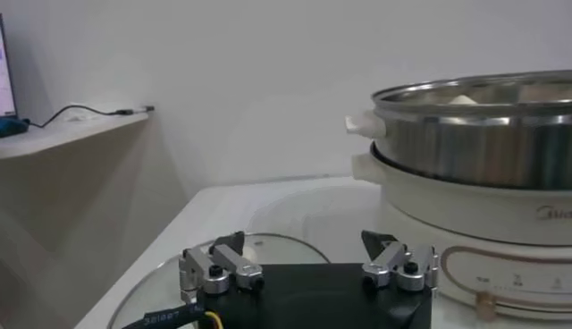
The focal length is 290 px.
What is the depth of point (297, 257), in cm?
43.1
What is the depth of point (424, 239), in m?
0.320
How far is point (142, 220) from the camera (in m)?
0.824
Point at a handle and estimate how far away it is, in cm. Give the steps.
Position in the image: (364, 124)
Endpoints: (345, 124), (384, 124)
Apparent span = 384 - 345 = 39 px
Physical span ≈ 4.9 cm
Distance from the camera = focal length · physical span / apparent span = 290 · 4.9 / 39 = 36.4 cm
